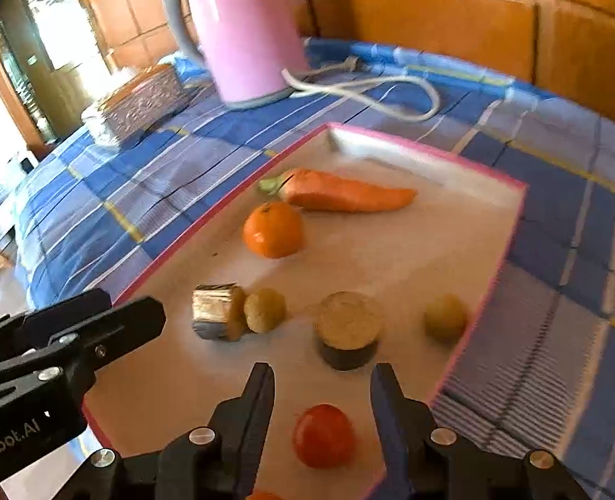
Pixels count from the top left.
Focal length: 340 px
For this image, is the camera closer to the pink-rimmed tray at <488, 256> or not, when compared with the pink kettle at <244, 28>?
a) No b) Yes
b

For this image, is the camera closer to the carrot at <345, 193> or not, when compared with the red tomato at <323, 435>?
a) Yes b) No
b

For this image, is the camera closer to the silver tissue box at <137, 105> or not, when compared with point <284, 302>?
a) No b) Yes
a

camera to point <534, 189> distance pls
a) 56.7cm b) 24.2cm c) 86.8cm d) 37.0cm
b

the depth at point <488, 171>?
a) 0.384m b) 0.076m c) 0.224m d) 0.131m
c

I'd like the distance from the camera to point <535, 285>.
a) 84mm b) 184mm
b

